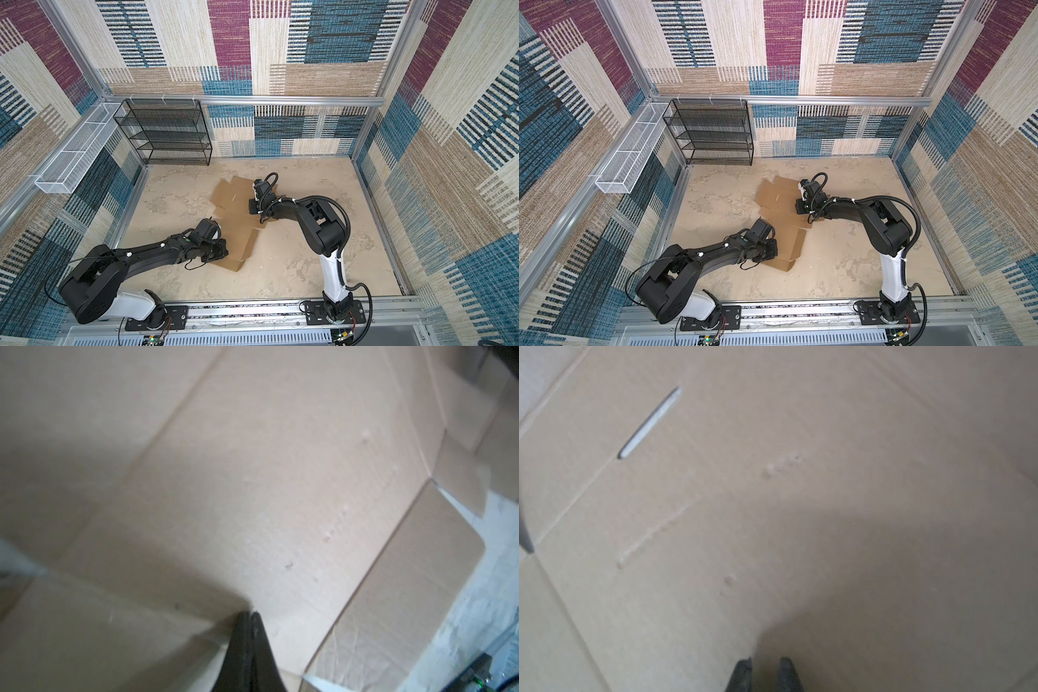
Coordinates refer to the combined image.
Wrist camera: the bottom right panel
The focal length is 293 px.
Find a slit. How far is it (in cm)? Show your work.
Position in the image: (651, 423)
Edges: (618, 459), (680, 387)
Size in pixels = √((680 − 618)² + (459 − 387)²) = 95 px
True size ≈ 4.0 cm
Distance from the camera = focal length × true size / size in pixels = 293 × 4.0 / 95 = 12.3 cm
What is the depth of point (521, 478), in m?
0.143
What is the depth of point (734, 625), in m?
0.103
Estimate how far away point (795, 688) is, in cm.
7.9
